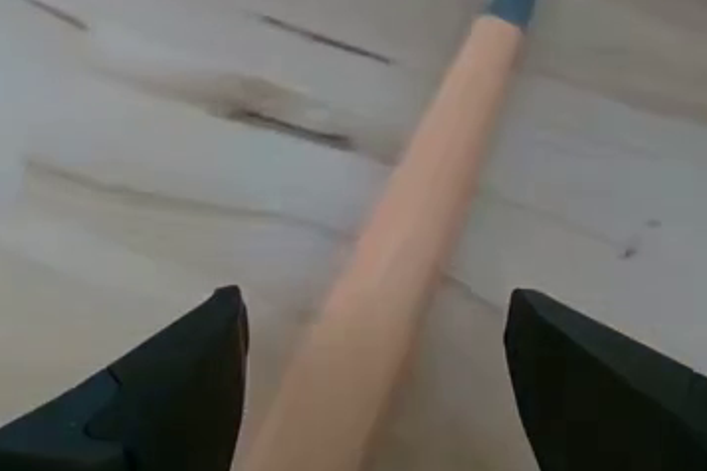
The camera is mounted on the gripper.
[request] How far is the fork at (412, 226) displaced sideways from the gripper fingers? Tell me briefly.
[reply] From here, 0.007 m to the right.
[request] Distance from the jaw tips to the fork at (412, 226) along the approach axis? Tell me briefly.
[reply] 0.021 m or so.
[request] In the picture from the camera on the wrist, what's the up/down difference between the fork at (412, 226) and the gripper's direction line? Tell me briefly.
[reply] 0.009 m up.
